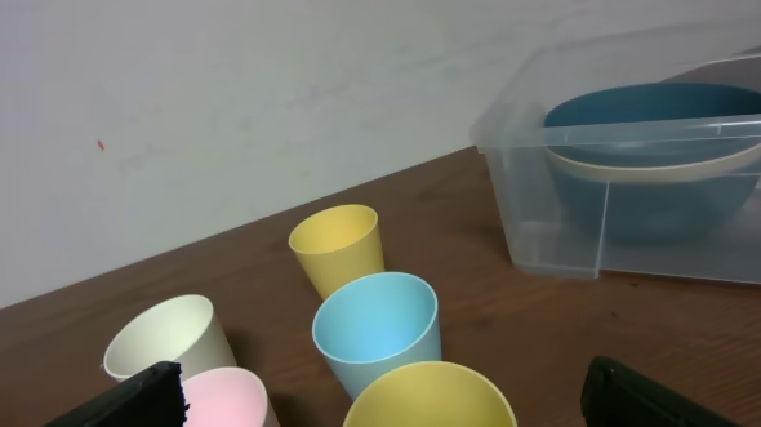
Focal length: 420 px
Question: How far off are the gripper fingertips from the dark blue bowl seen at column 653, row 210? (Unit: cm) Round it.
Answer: 28cm.

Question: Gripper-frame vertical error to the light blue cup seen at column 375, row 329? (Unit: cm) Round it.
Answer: Down by 12cm.

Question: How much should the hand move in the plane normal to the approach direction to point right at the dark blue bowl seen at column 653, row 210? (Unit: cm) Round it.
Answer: Right by 19cm and down by 4cm.

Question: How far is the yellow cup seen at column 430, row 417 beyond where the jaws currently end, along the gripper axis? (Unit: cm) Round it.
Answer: 8cm.

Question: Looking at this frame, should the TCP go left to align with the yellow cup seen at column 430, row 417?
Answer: No.

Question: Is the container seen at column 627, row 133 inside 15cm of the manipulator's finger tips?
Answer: No.

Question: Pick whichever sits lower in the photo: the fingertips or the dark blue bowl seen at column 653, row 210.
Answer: The fingertips.

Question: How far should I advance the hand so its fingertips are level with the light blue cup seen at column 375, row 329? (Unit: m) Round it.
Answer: 0.17m.

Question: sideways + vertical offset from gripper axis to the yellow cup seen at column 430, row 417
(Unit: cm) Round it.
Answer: Right by 3cm and down by 11cm.

